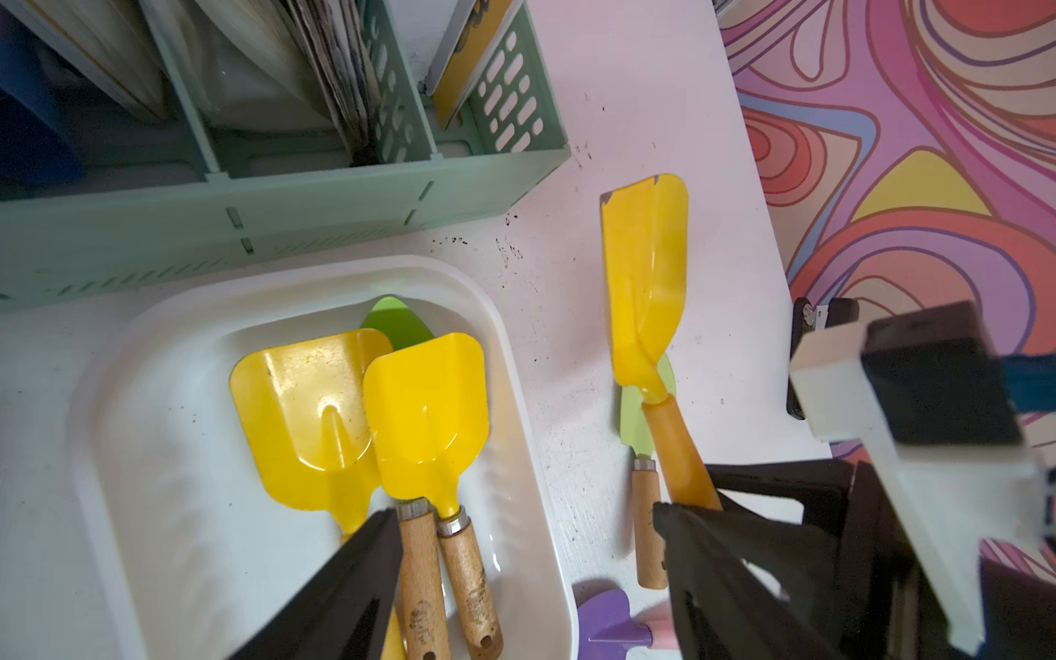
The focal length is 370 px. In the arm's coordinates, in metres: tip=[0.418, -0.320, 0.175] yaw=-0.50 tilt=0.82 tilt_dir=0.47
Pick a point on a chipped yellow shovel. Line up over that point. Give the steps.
Chipped yellow shovel: pixel (643, 209)
Going straight down, the gripper lands at: (406, 460)
Offset right in the image: about 0.073 m
Offset up in the image: about 0.112 m
Image right, in the arm's axes = (cos(yaw), sin(yaw)) = (cos(-0.50), sin(-0.50)) = (0.878, -0.479)
Image up, in the arm's axes = (-sin(yaw), cos(yaw)) = (0.479, 0.878)
Move = offset right * image right + offset up * image up = 0.073 * (0.878, -0.479) + 0.112 * (0.479, 0.878) = (0.118, 0.063) m
New position = tip + move = (0.418, -0.320) + (0.118, 0.063) = (0.536, -0.257) m
Distance to move = sqrt(0.118^2 + 0.063^2) = 0.134 m
Lined up before the move (within 0.02 m)? 0.134 >= 0.02, so no
